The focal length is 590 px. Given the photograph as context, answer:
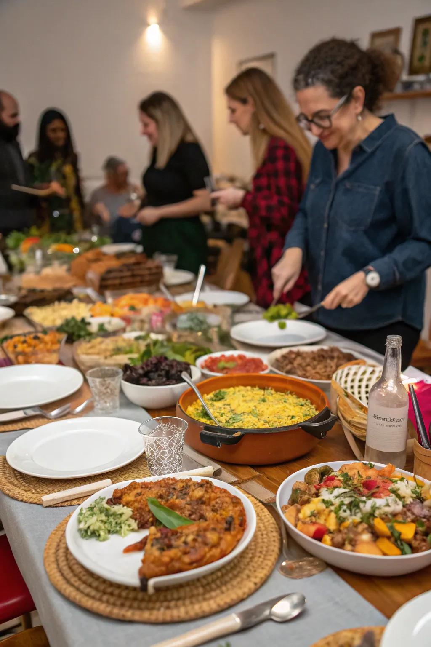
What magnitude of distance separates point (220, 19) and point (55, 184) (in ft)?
12.0

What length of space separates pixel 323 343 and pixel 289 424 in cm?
101

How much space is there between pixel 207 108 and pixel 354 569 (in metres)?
7.80

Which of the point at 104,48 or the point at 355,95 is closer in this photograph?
the point at 355,95

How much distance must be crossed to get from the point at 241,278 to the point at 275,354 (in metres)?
2.56

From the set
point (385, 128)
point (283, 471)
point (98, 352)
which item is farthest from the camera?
point (385, 128)

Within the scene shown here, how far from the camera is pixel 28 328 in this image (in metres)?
2.63

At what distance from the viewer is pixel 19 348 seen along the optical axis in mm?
2143

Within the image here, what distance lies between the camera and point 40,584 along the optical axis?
3.29 ft

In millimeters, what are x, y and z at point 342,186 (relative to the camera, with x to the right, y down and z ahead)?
(557, -600, 2566)

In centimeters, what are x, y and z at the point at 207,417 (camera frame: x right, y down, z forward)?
(-2, 24, 147)

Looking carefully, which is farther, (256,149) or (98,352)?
(256,149)

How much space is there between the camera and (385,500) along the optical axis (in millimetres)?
1028

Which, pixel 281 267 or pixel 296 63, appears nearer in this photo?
pixel 281 267

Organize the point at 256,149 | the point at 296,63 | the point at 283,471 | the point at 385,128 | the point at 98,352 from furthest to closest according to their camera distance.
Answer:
the point at 296,63
the point at 256,149
the point at 385,128
the point at 98,352
the point at 283,471

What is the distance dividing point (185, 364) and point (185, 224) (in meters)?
2.75

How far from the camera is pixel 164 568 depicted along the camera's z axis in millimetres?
904

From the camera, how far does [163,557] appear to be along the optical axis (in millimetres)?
906

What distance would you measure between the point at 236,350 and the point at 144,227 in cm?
256

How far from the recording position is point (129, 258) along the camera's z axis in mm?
3475

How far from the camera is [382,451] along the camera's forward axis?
50.3 inches

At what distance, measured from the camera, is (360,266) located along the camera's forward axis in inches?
102

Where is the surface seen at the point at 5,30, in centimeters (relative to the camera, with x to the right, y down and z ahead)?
(-229, -320, 639)
